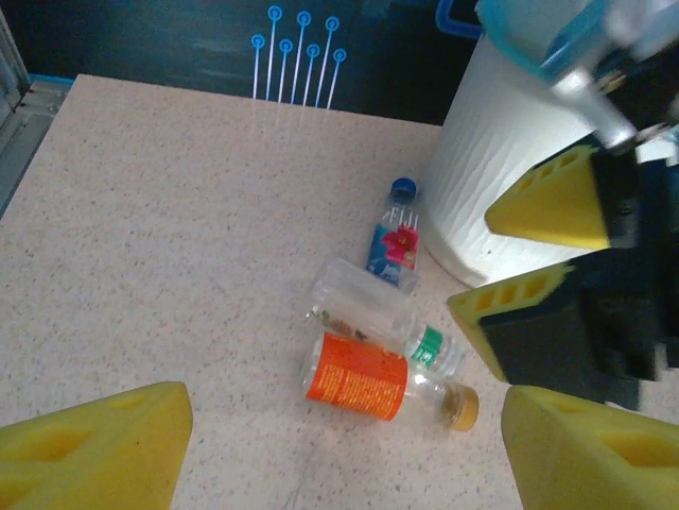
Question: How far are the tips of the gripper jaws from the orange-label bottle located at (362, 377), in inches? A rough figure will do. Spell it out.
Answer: Ten inches.

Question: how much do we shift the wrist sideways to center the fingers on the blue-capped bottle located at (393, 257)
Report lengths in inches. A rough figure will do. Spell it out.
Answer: Right by two inches.

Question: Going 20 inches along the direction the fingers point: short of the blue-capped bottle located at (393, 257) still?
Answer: No.

